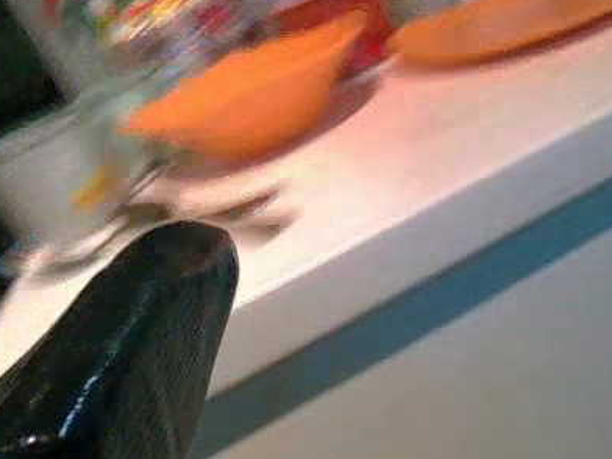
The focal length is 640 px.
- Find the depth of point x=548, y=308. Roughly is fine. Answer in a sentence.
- From where the picture was taken, point x=548, y=308 is about 347 mm away.
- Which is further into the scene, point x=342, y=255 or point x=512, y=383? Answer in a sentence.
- Between point x=512, y=383 and point x=342, y=255, the one that lies farther from the camera is point x=512, y=383.
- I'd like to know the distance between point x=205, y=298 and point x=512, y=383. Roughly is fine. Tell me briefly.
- Point x=205, y=298 and point x=512, y=383 sit about 313 mm from each other.
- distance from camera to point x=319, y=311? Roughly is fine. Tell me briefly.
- The depth of point x=319, y=311 is 302 mm.
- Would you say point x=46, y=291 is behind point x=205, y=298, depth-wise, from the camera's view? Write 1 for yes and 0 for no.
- 1
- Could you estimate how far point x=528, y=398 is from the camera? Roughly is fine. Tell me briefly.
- The camera sees point x=528, y=398 at a depth of 368 mm.
